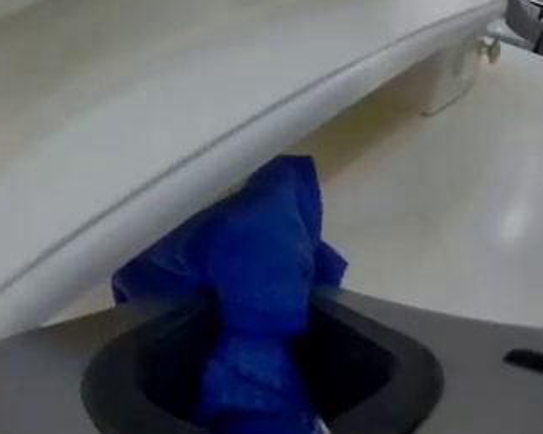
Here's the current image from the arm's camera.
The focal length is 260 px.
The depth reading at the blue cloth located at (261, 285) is 9.0 centimetres.
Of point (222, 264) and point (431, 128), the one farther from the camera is point (431, 128).
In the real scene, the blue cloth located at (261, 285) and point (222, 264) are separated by 1.6 centimetres, point to point.
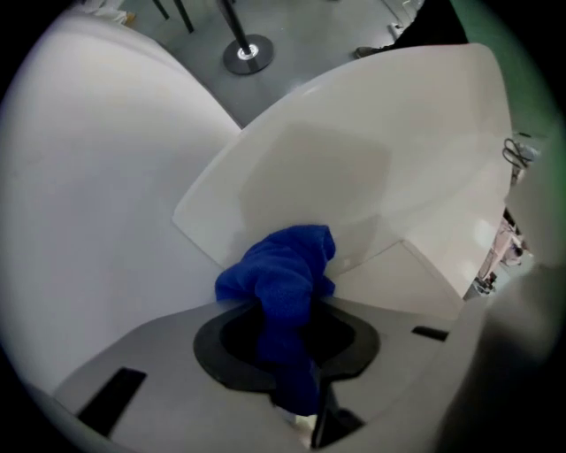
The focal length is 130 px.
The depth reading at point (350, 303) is 7.1 centimetres.
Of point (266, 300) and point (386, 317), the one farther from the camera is point (266, 300).
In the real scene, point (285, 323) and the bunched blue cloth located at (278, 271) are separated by 3.5 centimetres, point to point.
